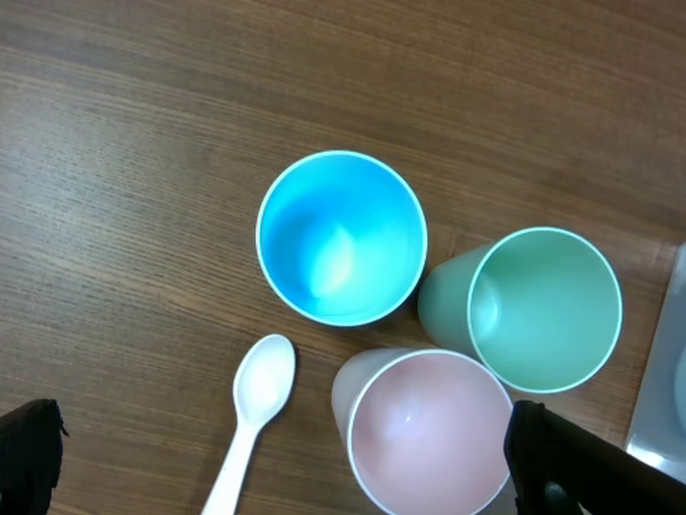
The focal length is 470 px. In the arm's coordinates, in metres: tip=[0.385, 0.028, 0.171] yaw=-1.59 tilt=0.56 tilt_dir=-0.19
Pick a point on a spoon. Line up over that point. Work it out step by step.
Spoon: pixel (265, 374)
Going straight down, the gripper lands at: (253, 346)
Gap right in the image ≈ 0.007 m
Gap up in the image ≈ -0.016 m
Image right, in the arm's axes = (cos(yaw), sin(yaw)) = (cos(-1.59), sin(-1.59)) = (-0.019, -1.000)
Image up, in the arm's axes = (-sin(yaw), cos(yaw)) = (1.000, -0.019)
Move = gap right × image right + gap up × image up = 0.007 × (-0.019, -1.000) + (-0.016) × (1.000, -0.019) = (-0.016, -0.007) m
Target = tip + move = (0.385, 0.028) + (-0.016, -0.007) = (0.369, 0.021) m
Distance to move = √((-0.016)² + (-0.007)²) = 0.017 m
Already lined up (within 0.02 m)? 0.017 < 0.02, so yes
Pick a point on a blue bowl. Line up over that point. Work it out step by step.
Blue bowl: pixel (340, 221)
Going straight down, the gripper lands at: (253, 346)
Gap right in the image ≈ 0.052 m
Gap up in the image ≈ 0.074 m
Image right, in the arm's axes = (cos(yaw), sin(yaw)) = (cos(-1.59), sin(-1.59)) = (-0.019, -1.000)
Image up, in the arm's axes = (-sin(yaw), cos(yaw)) = (1.000, -0.019)
Move = gap right × image right + gap up × image up = 0.052 × (-0.019, -1.000) + 0.074 × (1.000, -0.019) = (0.073, -0.053) m
Target = tip + move = (0.385, 0.028) + (0.073, -0.053) = (0.458, -0.025) m
Distance to move = √(0.073² + (-0.053)²) = 0.090 m
Already lined up (within 0.02 m)? 0.090 ≥ 0.02, so no
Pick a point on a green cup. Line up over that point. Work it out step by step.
Green cup: pixel (522, 299)
Going straight down, the gripper lands at: (253, 346)
Gap right in the image ≈ 0.158 m
Gap up in the image ≈ 0.028 m
Image right, in the arm's axes = (cos(yaw), sin(yaw)) = (cos(-1.59), sin(-1.59)) = (-0.019, -1.000)
Image up, in the arm's axes = (-sin(yaw), cos(yaw)) = (1.000, -0.019)
Move = gap right × image right + gap up × image up = 0.158 × (-0.019, -1.000) + 0.028 × (1.000, -0.019) = (0.025, -0.159) m
Target = tip + move = (0.385, 0.028) + (0.025, -0.159) = (0.410, -0.131) m
Distance to move = √(0.025² + (-0.159)²) = 0.161 m
Already lined up (within 0.02 m)? 0.161 ≥ 0.02, so no
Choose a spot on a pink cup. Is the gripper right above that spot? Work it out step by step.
Pink cup: pixel (395, 412)
Going straight down, the gripper lands at: (253, 346)
Gap right in the image ≈ 0.083 m
Gap up in the image ≈ -0.038 m
Image right, in the arm's axes = (cos(yaw), sin(yaw)) = (cos(-1.59), sin(-1.59)) = (-0.019, -1.000)
Image up, in the arm's axes = (-sin(yaw), cos(yaw)) = (1.000, -0.019)
Move = gap right × image right + gap up × image up = 0.083 × (-0.019, -1.000) + (-0.038) × (1.000, -0.019) = (-0.040, -0.082) m
Target = tip + move = (0.385, 0.028) + (-0.040, -0.082) = (0.345, -0.054) m
Distance to move = √((-0.040)² + (-0.082)²) = 0.091 m
Lined up (within 0.02 m)? 0.091 ≥ 0.02, so no
